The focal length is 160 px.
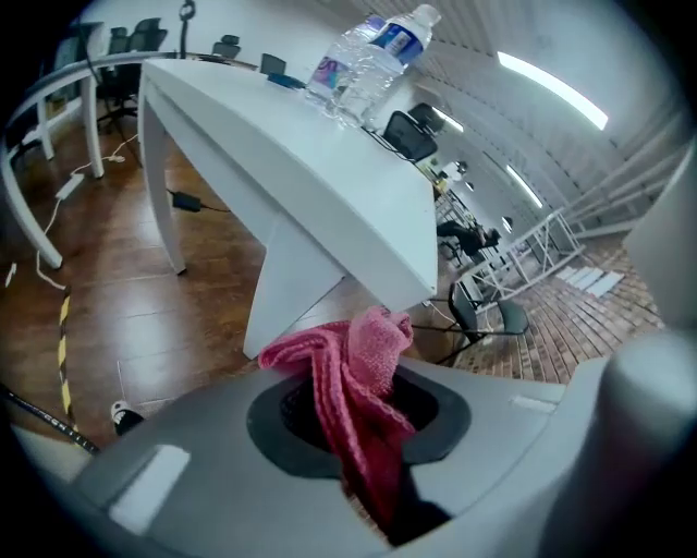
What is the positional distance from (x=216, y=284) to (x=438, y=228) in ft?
11.88

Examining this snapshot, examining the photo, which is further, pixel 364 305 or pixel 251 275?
pixel 364 305

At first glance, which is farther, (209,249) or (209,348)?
(209,249)

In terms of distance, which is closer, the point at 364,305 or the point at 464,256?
the point at 364,305

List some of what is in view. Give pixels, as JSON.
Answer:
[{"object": "wooden floor", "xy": [120, 316]}, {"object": "table", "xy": [293, 165]}, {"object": "pink-red cloth", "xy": [333, 350]}]

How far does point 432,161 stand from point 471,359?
2614 millimetres

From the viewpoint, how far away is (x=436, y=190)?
184.4cm

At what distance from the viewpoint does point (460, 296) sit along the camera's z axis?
3.861 feet

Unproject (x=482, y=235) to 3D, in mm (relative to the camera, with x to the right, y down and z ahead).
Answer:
(2585, -764, 2686)

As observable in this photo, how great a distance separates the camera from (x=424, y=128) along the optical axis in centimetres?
107.2

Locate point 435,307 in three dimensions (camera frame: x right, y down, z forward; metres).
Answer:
(0.926, 0.364, 1.687)

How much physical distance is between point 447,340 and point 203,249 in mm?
2082

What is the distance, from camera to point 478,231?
8.918 feet

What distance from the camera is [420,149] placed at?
49.12 inches

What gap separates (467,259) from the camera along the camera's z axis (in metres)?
3.33

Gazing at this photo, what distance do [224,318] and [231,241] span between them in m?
0.42

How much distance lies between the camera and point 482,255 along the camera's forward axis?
3.13 m

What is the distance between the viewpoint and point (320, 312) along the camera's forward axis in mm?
900
